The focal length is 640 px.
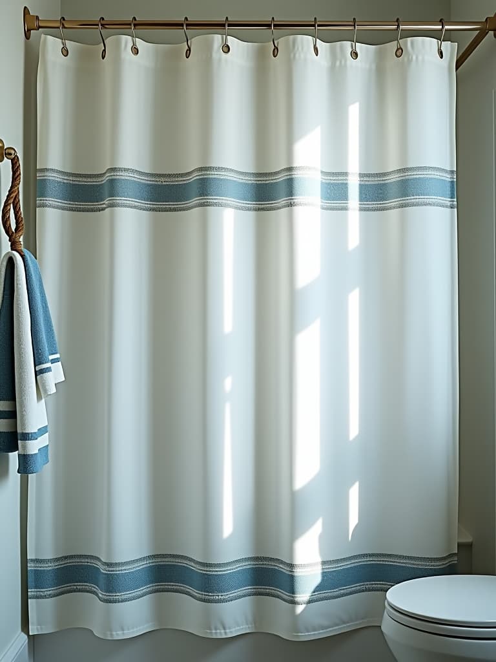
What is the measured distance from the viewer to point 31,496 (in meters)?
1.99

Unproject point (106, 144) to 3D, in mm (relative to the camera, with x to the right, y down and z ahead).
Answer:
(-443, -582, 2014)

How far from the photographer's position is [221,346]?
77.9 inches

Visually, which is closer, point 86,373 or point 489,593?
point 489,593

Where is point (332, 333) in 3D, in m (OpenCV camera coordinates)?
(0.26, 0.01, 2.03)

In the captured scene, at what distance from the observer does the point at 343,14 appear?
2357mm

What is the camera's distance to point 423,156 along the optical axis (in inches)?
79.0

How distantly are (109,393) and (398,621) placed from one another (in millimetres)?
1027

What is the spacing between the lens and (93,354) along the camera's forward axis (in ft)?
6.64

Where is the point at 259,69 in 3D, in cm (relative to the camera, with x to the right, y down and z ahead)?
(4, -83, 204)

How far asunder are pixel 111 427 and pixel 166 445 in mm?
186

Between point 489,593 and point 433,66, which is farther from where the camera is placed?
point 433,66

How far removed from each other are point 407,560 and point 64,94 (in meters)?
1.81

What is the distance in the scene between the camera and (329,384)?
6.66 feet

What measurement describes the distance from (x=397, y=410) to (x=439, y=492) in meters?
0.29

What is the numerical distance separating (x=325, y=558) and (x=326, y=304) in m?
0.79

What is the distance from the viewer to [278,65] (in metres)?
2.01

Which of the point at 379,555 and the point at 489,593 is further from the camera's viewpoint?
the point at 379,555

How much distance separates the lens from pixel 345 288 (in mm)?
2033

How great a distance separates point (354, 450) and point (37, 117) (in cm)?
143

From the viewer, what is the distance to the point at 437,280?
2.02m
